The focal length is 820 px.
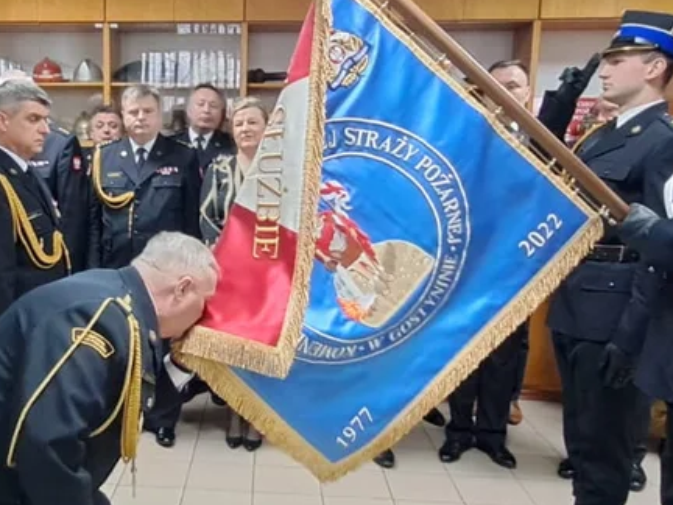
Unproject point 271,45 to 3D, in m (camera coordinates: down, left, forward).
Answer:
(-1.40, 0.48, 5.64)

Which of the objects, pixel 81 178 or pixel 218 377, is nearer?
pixel 218 377

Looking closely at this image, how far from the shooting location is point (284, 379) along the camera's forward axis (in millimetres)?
2013

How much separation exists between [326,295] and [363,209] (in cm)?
23

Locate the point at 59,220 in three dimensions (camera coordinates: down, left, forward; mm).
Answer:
(-154, 1331, 3769)

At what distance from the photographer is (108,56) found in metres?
5.27

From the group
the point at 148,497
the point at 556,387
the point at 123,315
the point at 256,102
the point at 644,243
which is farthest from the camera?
the point at 556,387

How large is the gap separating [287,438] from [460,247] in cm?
64

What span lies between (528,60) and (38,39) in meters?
3.32

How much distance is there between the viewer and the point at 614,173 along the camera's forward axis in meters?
2.69

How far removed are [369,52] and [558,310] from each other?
1299 millimetres

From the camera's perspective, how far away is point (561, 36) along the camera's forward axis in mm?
5767

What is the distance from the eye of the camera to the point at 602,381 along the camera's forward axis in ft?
8.99

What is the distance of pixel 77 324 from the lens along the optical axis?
1.46 meters

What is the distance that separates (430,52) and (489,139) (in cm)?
26

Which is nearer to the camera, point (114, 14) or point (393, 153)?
point (393, 153)

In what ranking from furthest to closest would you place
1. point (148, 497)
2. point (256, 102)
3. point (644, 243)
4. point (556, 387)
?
point (556, 387) > point (256, 102) > point (148, 497) > point (644, 243)

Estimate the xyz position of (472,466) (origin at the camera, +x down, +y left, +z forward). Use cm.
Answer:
(99, -59, 392)

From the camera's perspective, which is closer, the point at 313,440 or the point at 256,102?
the point at 313,440

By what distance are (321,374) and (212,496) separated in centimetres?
150

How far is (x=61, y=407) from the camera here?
4.53 ft

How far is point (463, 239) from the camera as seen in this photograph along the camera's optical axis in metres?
2.14

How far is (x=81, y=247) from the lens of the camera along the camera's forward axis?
419 cm
